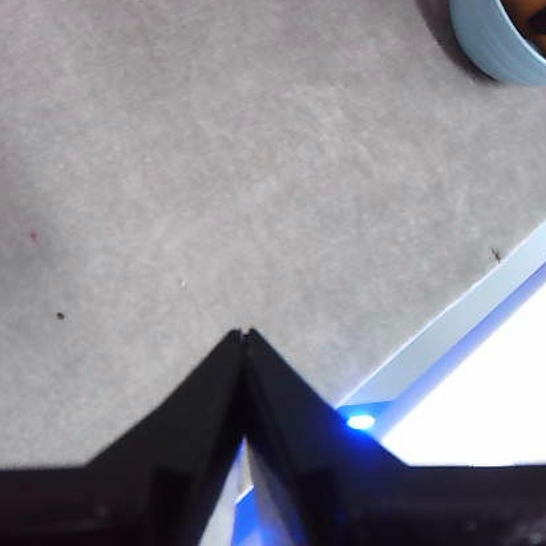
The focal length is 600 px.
up-down alignment to the blue bowl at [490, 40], tool frame: up: 4.9 centimeters
the blue bowl lateral offset from jaws: right: 14.9 centimeters
the blue bowl forward distance from tips along the gripper's axis: 27.9 centimeters
